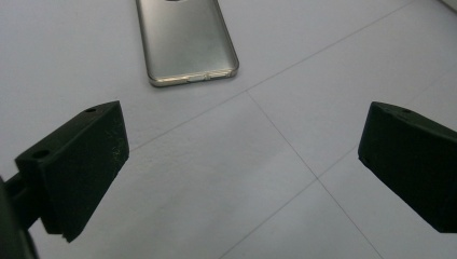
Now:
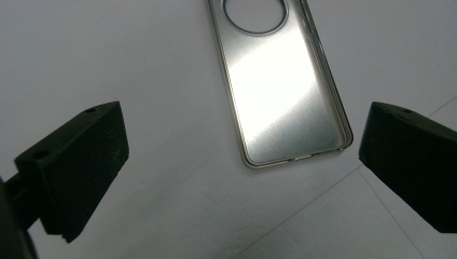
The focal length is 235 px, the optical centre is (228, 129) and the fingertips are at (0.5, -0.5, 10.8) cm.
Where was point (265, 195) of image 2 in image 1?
[165, 106]
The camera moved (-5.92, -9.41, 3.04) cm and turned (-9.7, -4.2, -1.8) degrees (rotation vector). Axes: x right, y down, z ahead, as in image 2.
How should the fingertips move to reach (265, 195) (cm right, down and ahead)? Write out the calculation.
Same point in image 1: (165, 106)
Lens distortion: small
Corrected for the turn = (165, 106) rotated by (9.7, 4.2, 1.8) degrees = (183, 64)
Disparity in y = 64 - 195 = -131 px
Pixels from centre = 64 - 129 = -65 px
Depth = (focal length * move down - pixels from centre * move ahead) / disparity = (235 * (-9.41) - (-65) * 3.04) / (-131) = (-2211.35 - (-197.6)) / (-131) = -2013.75 / (-131) = 15.4 cm
Right of the camera = (x - centre x) * depth / focal length = (265 - 228) * 15.4 / 235 = 2.4 cm
Down from the camera = (y - centre y) * depth / focal length = (195 - 129) * 15.4 / 235 = 4.3 cm
From the fingertips = (right, down, depth) - fingertips = (2.4, 4.3, 15.4) - (0.5, -0.5, 10.8) = (1.9, 4.8, 4.6) cm
Between the fingers? no
